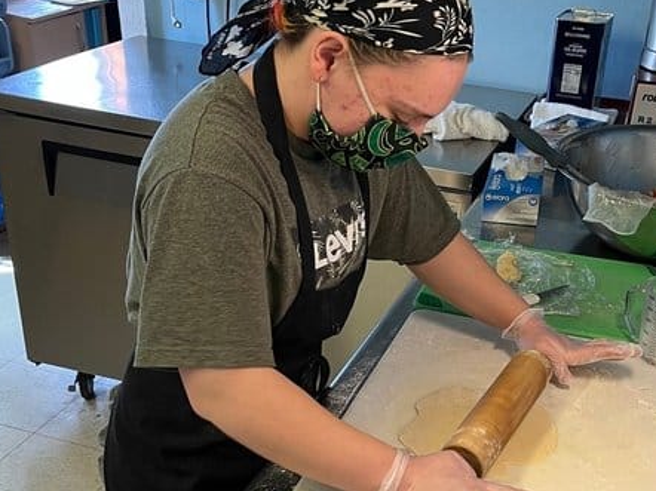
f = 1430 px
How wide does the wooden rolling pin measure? roughly 0.06 meters
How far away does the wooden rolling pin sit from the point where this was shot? Approximately 1.68 meters.
